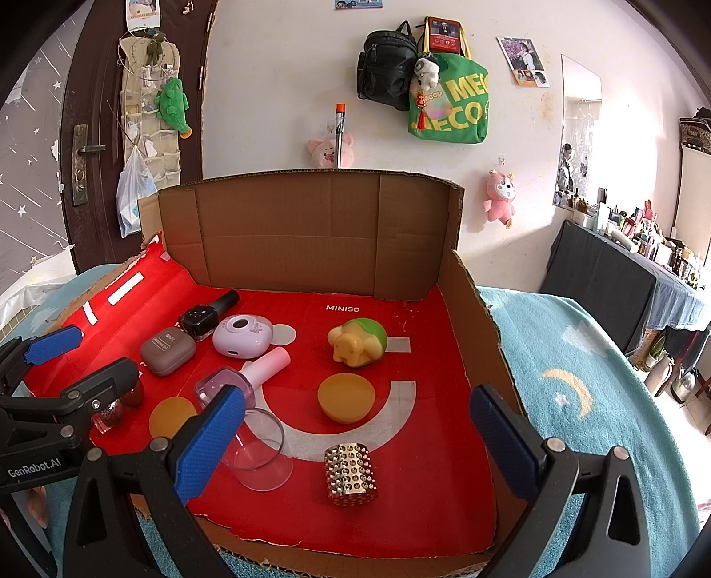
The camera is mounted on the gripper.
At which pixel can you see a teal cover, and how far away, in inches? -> [577, 364], 8.6 inches
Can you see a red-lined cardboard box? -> yes
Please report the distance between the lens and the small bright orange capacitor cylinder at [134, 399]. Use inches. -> no small bright orange capacitor cylinder in this image
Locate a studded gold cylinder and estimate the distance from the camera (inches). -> [350, 473], 4.6 inches
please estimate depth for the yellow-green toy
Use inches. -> 7.7
